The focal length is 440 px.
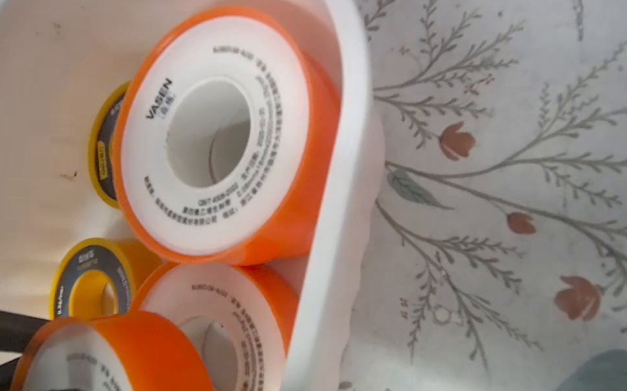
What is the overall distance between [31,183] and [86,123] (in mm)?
34

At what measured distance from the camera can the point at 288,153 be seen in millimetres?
116

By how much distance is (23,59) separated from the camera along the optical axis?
16.2 cm

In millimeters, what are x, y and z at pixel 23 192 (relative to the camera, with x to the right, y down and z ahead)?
(-124, -1, 176)

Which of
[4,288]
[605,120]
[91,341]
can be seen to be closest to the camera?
[91,341]

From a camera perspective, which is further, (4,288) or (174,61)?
(4,288)

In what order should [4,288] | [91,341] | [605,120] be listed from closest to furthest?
[91,341] → [605,120] → [4,288]

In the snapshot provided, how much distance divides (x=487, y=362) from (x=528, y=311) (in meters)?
0.02

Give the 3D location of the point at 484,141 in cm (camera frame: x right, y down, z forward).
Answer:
(5.5, -1.6, 15.0)

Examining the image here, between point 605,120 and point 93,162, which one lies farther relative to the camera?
point 93,162

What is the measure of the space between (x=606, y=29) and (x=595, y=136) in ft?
0.10

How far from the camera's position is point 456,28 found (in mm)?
159

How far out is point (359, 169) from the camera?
0.320 ft

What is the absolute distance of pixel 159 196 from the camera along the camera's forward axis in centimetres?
13.0

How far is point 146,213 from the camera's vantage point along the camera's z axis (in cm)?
13.1

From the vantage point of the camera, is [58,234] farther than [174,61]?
Yes

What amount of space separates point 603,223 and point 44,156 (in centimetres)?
20.6

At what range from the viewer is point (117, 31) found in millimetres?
164

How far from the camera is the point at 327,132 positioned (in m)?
0.12

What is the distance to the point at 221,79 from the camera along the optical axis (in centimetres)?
12.9

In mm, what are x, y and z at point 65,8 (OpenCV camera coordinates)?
(-92, -65, 156)

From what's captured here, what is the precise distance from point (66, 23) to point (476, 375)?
7.28 inches

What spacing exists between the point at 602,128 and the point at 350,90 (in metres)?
0.09
